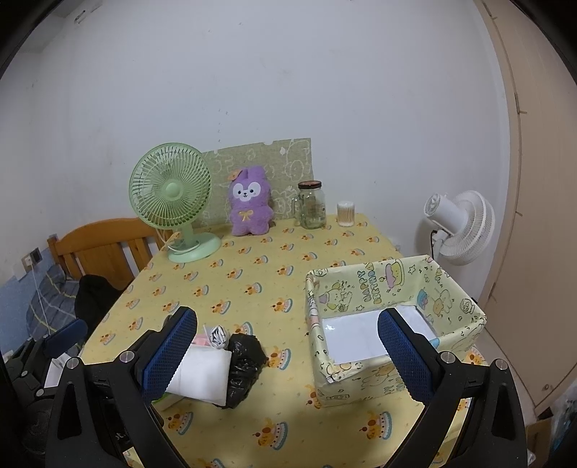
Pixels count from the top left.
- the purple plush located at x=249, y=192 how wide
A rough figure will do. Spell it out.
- thirteen centimetres
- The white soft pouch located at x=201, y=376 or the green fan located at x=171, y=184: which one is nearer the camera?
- the white soft pouch
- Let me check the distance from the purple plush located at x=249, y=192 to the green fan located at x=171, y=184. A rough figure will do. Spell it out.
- twenty-six centimetres
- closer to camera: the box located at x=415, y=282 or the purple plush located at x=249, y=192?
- the box
